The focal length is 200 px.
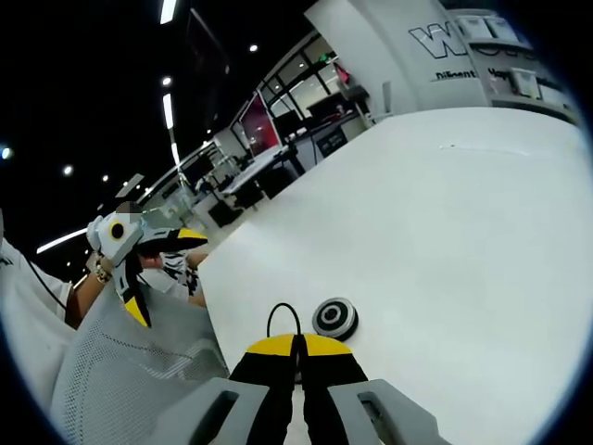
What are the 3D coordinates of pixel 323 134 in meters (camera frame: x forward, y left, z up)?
(1.854, -0.256, 1.046)

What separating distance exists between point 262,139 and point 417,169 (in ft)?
1.938

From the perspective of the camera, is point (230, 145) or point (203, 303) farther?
point (230, 145)

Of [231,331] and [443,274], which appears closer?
[443,274]

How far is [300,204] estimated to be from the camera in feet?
1.497

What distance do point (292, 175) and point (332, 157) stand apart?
162.9 centimetres

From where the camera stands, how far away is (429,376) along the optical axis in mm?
91

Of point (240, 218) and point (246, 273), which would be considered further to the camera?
point (240, 218)

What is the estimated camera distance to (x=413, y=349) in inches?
4.58

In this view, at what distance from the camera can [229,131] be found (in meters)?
4.233

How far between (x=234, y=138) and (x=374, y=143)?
474.9cm

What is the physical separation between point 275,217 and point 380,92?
6.402 feet

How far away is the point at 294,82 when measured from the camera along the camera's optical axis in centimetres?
276.8

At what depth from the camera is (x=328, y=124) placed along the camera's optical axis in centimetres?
188.6

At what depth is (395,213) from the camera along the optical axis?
0.255m

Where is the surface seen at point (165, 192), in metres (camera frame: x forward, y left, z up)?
(3.899, 3.271, 1.036)

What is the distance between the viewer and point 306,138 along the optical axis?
5.939 feet
